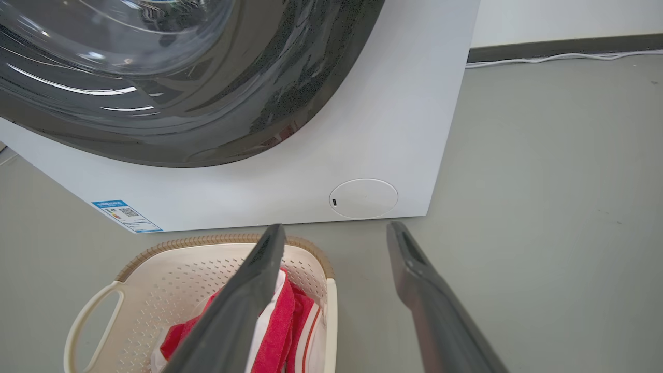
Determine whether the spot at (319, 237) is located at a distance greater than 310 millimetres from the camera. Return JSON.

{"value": true}

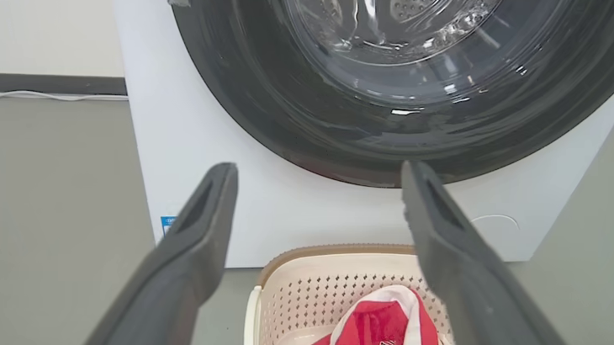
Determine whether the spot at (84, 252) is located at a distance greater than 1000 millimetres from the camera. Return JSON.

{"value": false}

